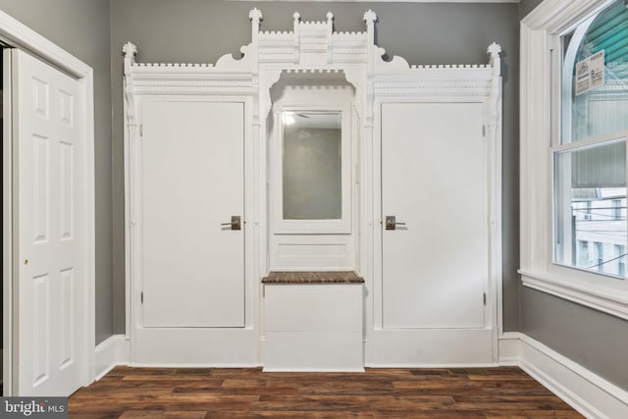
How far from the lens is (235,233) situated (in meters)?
2.99

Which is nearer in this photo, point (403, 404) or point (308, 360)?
point (403, 404)

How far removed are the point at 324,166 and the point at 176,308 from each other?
1606mm

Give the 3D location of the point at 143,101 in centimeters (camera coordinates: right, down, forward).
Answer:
(-129, -82, 298)

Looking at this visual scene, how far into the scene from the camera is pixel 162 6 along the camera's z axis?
3.00 metres

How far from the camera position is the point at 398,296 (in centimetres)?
300

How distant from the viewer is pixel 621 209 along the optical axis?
2195 mm

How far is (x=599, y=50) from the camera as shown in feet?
7.91

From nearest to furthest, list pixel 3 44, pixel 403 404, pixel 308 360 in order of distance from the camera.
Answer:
pixel 3 44 → pixel 403 404 → pixel 308 360

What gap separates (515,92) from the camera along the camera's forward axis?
303cm

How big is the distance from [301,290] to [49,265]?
5.24 feet

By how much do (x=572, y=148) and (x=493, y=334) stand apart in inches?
57.0

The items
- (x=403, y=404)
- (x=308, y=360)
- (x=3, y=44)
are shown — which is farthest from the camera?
(x=308, y=360)

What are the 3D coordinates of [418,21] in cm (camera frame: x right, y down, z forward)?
(80, -145, 303)

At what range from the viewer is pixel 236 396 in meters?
2.49

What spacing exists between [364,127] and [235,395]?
81.6 inches

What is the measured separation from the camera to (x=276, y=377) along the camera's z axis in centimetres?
277

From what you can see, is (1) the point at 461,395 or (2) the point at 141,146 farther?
(2) the point at 141,146

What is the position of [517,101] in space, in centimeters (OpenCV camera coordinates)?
(157, -83, 303)

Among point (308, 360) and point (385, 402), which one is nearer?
point (385, 402)

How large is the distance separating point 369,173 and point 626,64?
1.64 meters

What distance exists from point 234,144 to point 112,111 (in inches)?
38.2

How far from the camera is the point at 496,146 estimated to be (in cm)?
300
